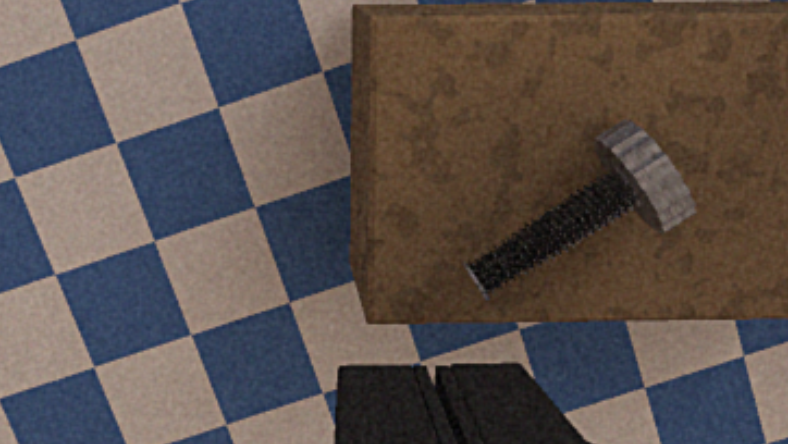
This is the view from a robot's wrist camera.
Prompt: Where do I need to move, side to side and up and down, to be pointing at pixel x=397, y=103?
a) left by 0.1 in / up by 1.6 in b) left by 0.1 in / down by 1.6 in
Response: a)

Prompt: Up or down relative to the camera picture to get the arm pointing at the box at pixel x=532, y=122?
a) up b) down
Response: a)

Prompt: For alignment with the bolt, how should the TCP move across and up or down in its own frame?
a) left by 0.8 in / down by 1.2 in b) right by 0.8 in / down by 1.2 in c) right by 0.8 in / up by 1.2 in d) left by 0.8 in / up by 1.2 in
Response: c)

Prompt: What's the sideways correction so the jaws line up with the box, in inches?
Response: right by 0.6 in

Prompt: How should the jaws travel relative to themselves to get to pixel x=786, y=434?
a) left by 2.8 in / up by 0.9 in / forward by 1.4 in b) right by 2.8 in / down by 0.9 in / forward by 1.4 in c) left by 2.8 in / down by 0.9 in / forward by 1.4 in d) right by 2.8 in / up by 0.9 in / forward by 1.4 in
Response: b)

